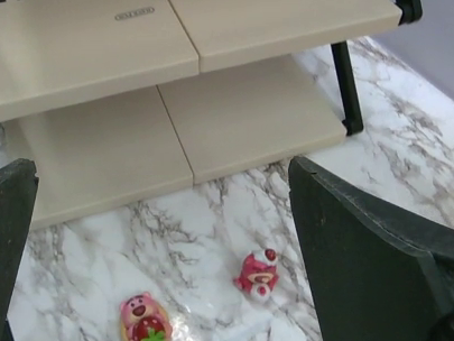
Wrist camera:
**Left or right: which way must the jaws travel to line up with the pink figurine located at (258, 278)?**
Right, as far as I can tell.

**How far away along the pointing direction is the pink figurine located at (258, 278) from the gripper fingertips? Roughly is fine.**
Estimated 3 inches.

